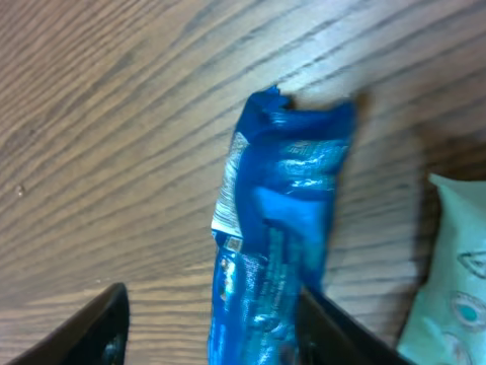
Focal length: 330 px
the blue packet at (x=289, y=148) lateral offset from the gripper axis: 2.7cm to the right.
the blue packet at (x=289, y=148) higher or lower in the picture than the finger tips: Higher.
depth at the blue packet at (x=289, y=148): 11.3cm.
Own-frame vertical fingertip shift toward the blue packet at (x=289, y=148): Up.
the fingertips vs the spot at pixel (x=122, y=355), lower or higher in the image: Higher.
